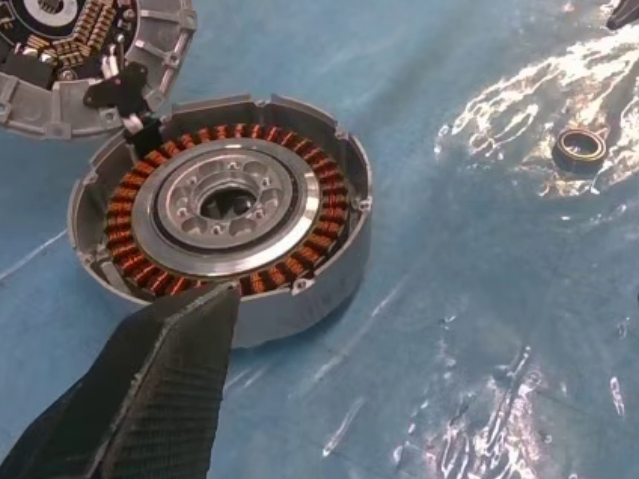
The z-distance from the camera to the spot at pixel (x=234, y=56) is 11.4 in.
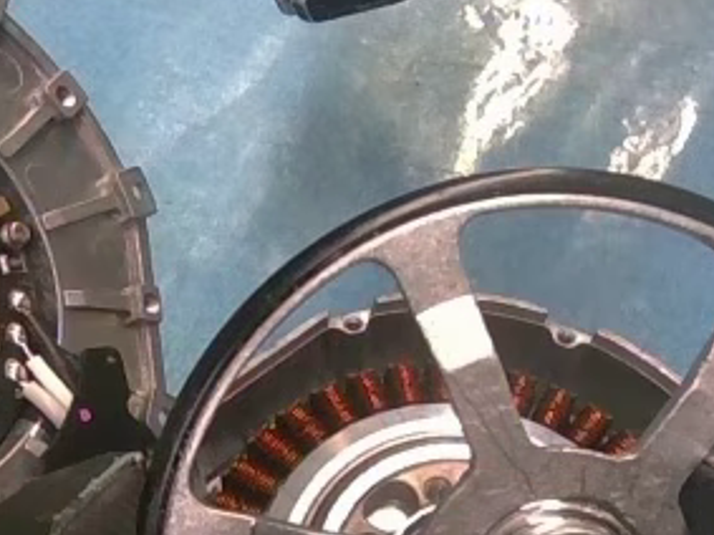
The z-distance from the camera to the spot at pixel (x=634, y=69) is 10.2 in.
